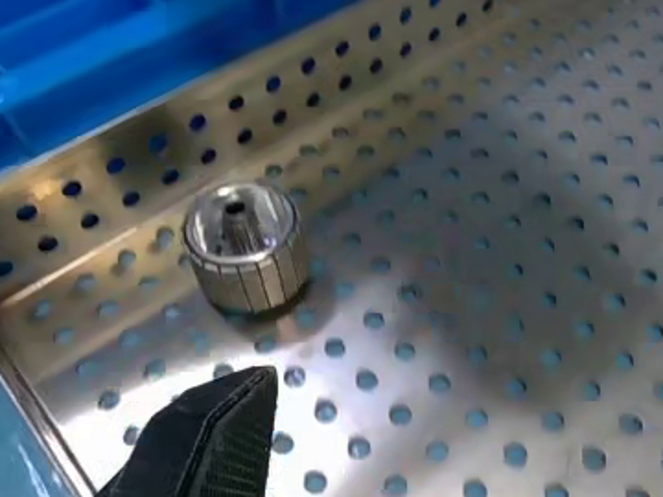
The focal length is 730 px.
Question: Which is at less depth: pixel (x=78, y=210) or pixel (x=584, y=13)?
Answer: pixel (x=78, y=210)

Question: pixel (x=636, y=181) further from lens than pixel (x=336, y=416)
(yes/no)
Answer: yes

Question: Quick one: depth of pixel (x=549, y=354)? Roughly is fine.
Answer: ~8 in

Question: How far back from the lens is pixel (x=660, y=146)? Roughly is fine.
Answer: ~10 in

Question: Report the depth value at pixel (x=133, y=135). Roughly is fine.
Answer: ~9 in

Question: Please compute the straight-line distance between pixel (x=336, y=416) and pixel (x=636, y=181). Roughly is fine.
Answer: ~5 in

